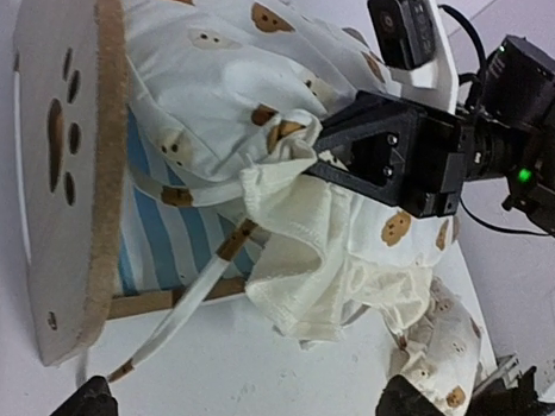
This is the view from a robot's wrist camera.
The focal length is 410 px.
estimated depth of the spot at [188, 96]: 233 millimeters
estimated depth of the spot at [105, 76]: 136 millimeters
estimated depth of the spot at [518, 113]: 260 millimeters
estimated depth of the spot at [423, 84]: 248 millimeters
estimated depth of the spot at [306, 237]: 229 millimeters
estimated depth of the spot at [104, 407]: 86 millimeters
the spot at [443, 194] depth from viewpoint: 248 millimeters
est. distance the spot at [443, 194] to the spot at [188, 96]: 171 millimeters
